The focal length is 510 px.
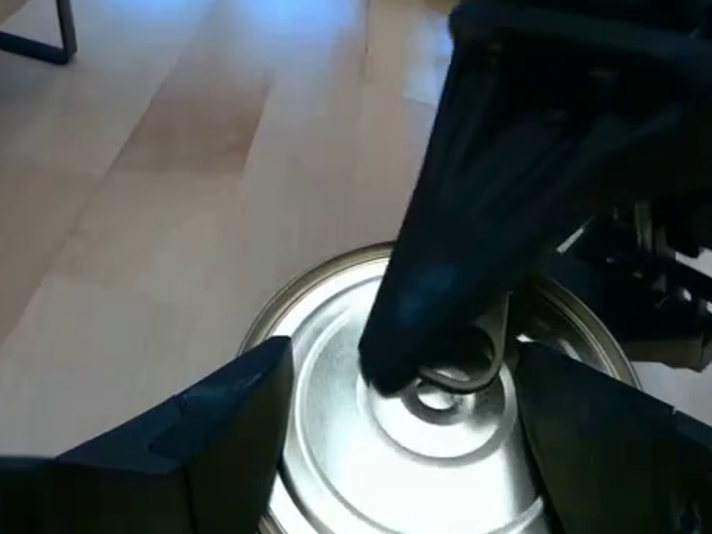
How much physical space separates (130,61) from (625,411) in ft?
0.680

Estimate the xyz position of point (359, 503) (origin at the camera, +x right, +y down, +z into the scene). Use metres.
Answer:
(0.001, 0.045, 0.095)

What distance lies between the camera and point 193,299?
144mm

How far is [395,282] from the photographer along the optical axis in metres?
0.101

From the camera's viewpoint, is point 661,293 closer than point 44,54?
Yes

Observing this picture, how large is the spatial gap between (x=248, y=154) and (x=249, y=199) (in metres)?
0.023

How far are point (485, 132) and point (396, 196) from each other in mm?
103

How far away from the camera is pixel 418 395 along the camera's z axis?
10.5cm

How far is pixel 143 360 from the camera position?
0.425ft

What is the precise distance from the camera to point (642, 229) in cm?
14.0

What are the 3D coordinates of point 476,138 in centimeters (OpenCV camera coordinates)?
(2.2, -2.4, 9.5)

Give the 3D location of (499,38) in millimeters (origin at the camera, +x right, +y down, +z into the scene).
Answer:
(27, -42, 94)

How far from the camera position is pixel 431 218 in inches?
3.85

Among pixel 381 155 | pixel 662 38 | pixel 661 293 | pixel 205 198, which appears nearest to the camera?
pixel 662 38

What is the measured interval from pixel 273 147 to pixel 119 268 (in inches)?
3.02

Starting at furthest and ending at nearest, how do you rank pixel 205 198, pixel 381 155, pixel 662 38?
pixel 381 155 → pixel 205 198 → pixel 662 38

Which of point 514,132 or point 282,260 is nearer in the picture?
point 514,132

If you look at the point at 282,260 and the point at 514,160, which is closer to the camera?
the point at 514,160

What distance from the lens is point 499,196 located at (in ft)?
0.310

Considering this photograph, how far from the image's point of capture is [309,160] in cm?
19.5

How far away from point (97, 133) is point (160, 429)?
0.141 metres

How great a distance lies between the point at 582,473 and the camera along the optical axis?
0.259 ft

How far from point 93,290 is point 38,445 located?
0.042m
